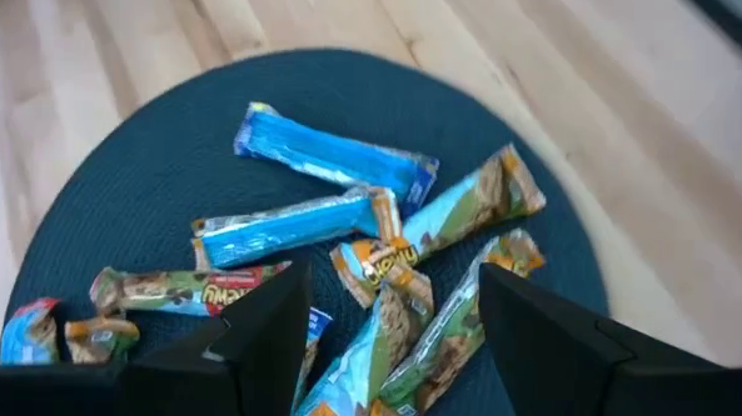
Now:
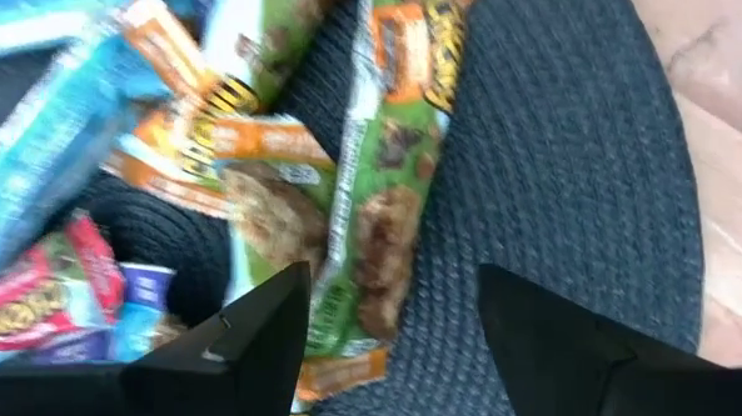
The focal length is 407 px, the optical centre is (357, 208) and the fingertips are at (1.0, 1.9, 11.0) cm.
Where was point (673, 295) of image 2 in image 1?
out of view
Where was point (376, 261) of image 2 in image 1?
[442, 368]
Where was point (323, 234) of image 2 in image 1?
[414, 340]
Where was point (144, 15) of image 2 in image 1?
[383, 195]
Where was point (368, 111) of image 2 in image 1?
[468, 295]
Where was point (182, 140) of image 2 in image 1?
[373, 261]
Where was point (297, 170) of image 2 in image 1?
[417, 303]
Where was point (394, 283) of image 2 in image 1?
[442, 383]
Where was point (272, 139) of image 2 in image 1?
[414, 283]
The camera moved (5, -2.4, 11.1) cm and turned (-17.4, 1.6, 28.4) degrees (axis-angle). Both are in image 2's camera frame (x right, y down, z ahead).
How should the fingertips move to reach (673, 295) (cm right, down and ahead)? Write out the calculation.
In image 1: out of view, so can't triangulate
Estimated depth ≈ 11.9 cm
Right of the camera ≈ 9.4 cm
Down from the camera ≈ 2.6 cm
Offset = (right, down, depth) − fingertips = (9.4, 2.6, 11.9) − (1.0, 1.9, 11.0) = (8.4, 0.7, 0.9) cm
Between the fingers? no
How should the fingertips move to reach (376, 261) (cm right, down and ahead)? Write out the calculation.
In image 1: (442, 368)
Lens distortion: small
With the camera's turn undone = (442, 368) rotated by (17.4, -1.6, -28.4) degrees = (459, 189)
Shift in x = 459 − 376 = 83 px
Pixels from centre = 459 − 357 = 102 px
Depth = (focal length × move right − pixels from centre × move ahead) / shift = (407 × 5 − 102 × 11.1) / 83 = (2035 − 1132.2) / 83 = 902.8 / 83 = 10.9 cm
Right of the camera = (x − centre x) × depth / focal length = (376 − 357) × 10.9 / 407 = 0.5 cm
Down from the camera = (y − centre y) × depth / focal length = (261 − 208) × 10.9 / 407 = 1.4 cm
Offset = (right, down, depth) − fingertips = (0.5, 1.4, 10.9) − (1.0, 1.9, 11.0) = (-0.5, -0.5, -0.1) cm
Between the fingers? yes
